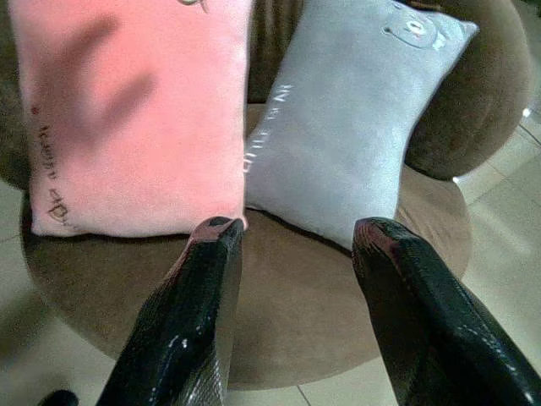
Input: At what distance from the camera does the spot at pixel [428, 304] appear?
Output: about 2.4 in
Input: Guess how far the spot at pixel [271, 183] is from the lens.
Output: about 18.5 in
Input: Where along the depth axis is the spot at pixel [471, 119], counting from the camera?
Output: about 23.2 in
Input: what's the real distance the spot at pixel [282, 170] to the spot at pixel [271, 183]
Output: about 0.9 in
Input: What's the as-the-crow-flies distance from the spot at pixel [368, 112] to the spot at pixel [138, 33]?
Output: about 11.8 in
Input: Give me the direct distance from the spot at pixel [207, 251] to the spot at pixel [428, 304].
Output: about 1.7 in
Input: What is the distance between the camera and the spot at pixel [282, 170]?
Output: about 18.3 in
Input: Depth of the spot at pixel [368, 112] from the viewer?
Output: about 18.5 in
